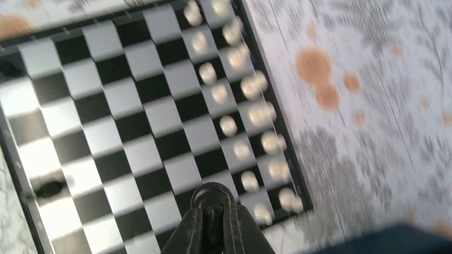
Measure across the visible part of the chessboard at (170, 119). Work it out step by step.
Actual span ≈ 28.4 cm
Endpoints: (11, 174), (272, 84)
Span in pixels = √((272 - 11)² + (174 - 84)²) = 276 px
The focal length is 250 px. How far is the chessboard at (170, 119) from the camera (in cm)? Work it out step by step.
Depth = focal length · actual span / span in pixels = 250 · 28.4 / 276 = 25.7 cm
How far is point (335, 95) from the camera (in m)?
0.314
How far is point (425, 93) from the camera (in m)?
0.332
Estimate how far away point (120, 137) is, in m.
0.259
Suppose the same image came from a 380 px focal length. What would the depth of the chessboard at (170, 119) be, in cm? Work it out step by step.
Depth = focal length · actual span / span in pixels = 380 · 28.4 / 276 = 39.1 cm
